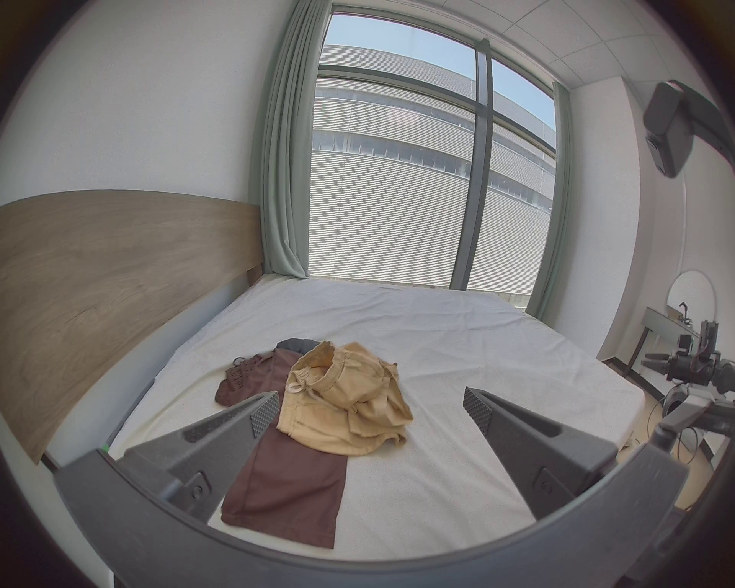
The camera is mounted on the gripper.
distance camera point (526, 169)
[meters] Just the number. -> 1.37
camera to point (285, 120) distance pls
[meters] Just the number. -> 0.93
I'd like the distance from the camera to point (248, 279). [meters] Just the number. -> 1.15
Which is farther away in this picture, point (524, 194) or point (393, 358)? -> point (524, 194)
